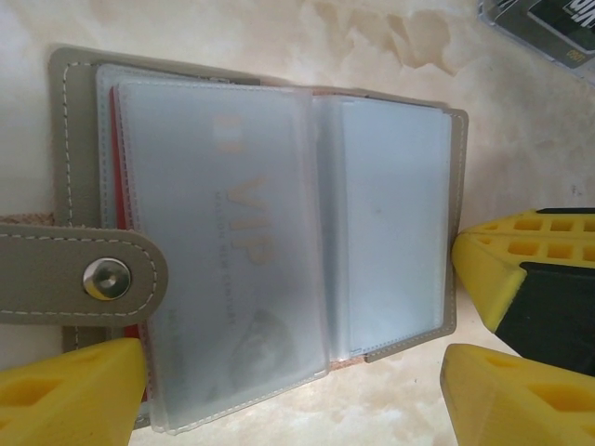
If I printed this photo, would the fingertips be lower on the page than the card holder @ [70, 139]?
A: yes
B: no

A

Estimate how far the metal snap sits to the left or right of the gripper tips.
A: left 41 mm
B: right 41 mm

A

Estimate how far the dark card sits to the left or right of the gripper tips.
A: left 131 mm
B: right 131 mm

B

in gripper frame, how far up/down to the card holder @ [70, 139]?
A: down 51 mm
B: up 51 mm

B

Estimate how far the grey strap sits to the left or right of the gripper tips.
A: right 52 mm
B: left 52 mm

B

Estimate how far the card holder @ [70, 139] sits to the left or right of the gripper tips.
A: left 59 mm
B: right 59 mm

A

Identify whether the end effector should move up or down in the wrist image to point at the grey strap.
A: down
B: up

B

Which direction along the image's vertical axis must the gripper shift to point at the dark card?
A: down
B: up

B

